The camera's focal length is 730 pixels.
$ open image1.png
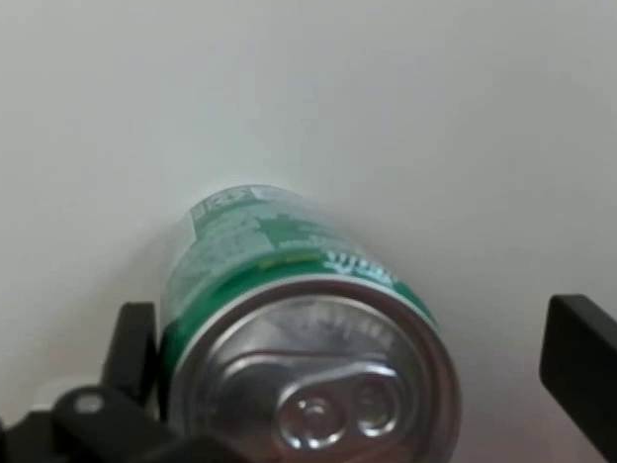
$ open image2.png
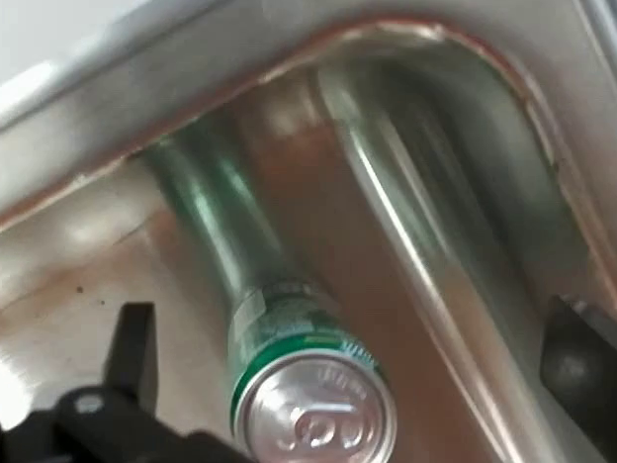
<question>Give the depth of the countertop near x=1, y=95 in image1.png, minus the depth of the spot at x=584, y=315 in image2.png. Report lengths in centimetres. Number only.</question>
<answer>5.5</answer>
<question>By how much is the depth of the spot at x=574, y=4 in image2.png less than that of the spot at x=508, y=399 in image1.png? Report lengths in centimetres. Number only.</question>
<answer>3.6</answer>
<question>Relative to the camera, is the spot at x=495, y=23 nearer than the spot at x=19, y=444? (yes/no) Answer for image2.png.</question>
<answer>No</answer>
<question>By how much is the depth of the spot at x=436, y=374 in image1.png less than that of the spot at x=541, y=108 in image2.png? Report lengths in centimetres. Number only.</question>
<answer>8.1</answer>
